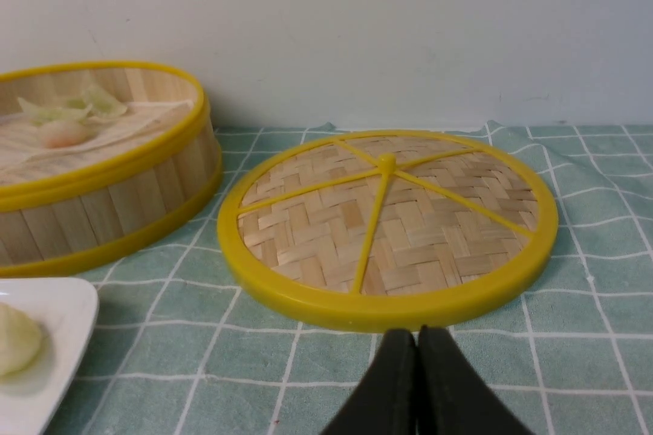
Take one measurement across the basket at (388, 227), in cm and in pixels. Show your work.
Real size ≈ 22.2 cm
Edge pixels: (219, 240), (557, 221)
Apparent size = sqrt((557 - 219)^2 + (240 - 221)^2) = 339 px
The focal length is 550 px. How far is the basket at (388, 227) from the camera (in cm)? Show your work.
Depth = focal length * real size / apparent size = 550 * 22.2 / 339 = 36.0 cm
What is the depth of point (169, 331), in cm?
31.2
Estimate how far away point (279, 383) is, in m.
0.281
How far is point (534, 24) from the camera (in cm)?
47.7
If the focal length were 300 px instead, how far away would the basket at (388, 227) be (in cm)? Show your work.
Depth = focal length * real size / apparent size = 300 * 22.2 / 339 = 19.6 cm
